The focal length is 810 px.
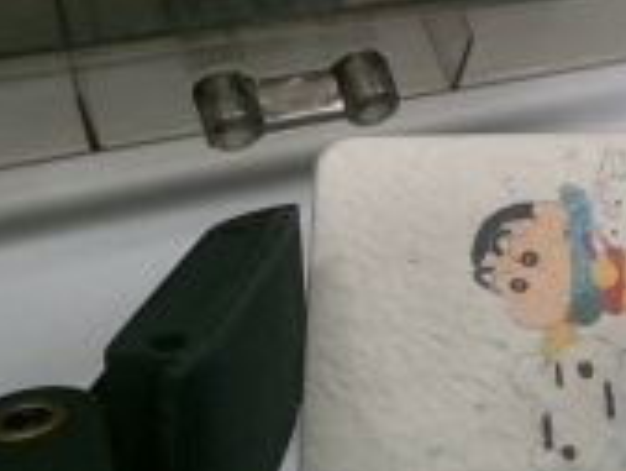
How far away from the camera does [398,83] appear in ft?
0.527

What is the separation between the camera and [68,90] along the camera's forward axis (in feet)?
0.468

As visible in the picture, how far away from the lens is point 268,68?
5.78 inches

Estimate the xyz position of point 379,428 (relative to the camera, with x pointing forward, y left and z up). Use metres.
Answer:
(0.092, -0.008, -0.022)

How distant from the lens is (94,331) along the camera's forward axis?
212 mm

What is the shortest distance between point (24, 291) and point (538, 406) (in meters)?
0.159

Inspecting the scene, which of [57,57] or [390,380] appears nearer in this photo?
[390,380]

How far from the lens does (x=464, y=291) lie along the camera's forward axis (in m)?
0.098

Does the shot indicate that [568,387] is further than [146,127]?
No

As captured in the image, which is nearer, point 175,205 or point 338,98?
point 338,98

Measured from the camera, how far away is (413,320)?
9.7cm

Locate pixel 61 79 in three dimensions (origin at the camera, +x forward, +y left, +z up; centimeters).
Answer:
(13.9, 3.9, 2.5)

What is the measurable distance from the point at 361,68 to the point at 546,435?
8.1 centimetres

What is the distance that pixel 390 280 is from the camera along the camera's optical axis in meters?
0.100

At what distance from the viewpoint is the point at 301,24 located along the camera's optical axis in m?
0.141

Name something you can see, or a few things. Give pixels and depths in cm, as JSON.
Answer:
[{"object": "white square card", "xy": [538, 354], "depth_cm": 9.3}]
